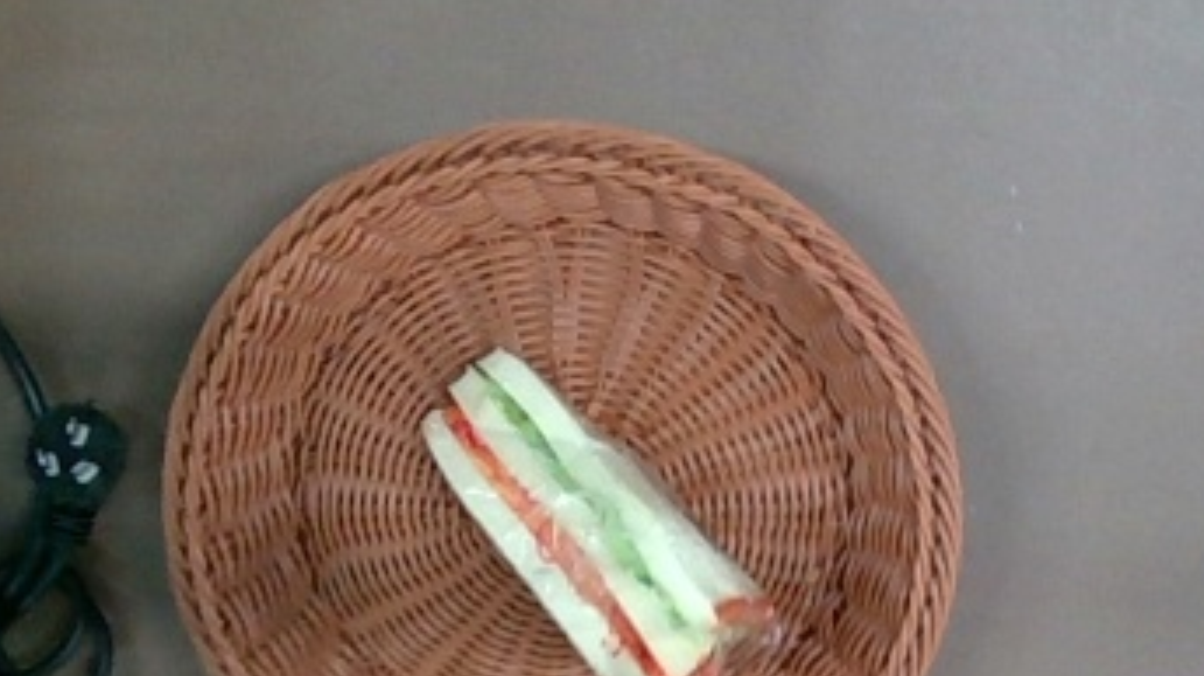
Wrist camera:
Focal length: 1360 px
### How broad is the sandwich in inches? Number only.
2.3

### Estimate the real-world distance between the sandwich at pixel (x=607, y=551) and the basket at pixel (x=670, y=288). (in inches) Number only.
4.6

### how far away is the sandwich from the camera in this shot
(in inches) Number only.
17.8

